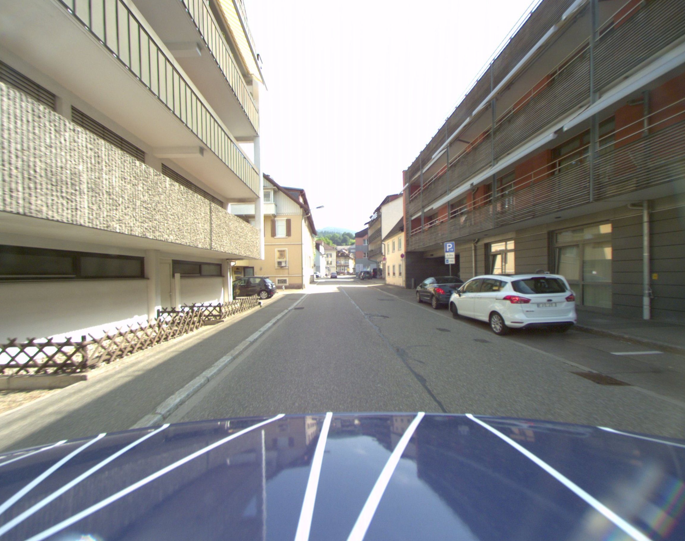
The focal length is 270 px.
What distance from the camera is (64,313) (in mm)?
4864

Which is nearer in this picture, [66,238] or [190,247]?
[66,238]

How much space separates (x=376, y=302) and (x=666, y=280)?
413 inches

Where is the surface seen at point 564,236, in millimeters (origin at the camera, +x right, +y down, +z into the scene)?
(8290, -1268, 10670)

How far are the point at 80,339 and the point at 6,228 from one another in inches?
137

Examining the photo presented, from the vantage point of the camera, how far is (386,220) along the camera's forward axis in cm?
3931

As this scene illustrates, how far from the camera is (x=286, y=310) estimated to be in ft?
39.2

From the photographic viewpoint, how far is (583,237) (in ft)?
33.7

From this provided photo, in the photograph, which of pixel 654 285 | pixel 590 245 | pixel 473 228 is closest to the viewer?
pixel 654 285

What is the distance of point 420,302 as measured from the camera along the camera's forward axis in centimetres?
1440

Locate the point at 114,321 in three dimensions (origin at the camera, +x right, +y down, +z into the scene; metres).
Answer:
(-5.29, 1.18, 5.99)

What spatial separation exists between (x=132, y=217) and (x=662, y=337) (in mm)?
11397

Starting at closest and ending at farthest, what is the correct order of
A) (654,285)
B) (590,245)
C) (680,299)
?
(680,299) → (654,285) → (590,245)

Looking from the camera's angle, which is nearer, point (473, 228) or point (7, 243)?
point (7, 243)

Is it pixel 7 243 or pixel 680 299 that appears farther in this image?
pixel 680 299

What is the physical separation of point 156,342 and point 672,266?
1273 centimetres

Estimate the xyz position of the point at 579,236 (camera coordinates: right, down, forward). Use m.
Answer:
(8.64, -1.24, 10.43)

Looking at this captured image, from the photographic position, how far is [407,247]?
2425 centimetres

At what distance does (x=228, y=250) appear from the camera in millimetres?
8482

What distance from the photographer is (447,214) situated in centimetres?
2006

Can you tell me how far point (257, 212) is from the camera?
11996mm

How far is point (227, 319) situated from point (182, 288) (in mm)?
1808

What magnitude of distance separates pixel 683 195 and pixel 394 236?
20880 millimetres
